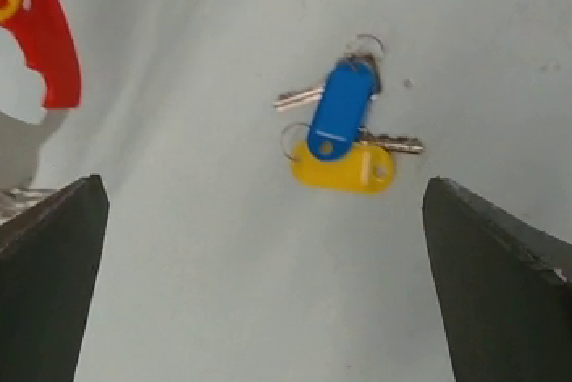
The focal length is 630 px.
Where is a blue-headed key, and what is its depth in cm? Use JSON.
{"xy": [353, 83], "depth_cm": 28.9}
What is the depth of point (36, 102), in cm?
37.4
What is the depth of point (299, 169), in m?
0.293
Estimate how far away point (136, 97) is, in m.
0.345
